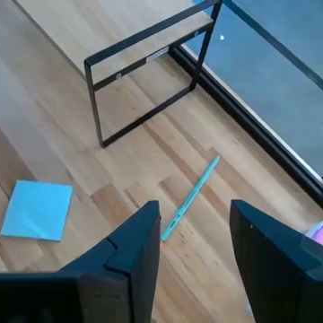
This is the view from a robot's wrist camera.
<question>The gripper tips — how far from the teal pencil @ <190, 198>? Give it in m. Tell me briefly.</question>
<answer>Straight-line range from the fingertips to the teal pencil @ <190, 198>: 0.335 m.</answer>
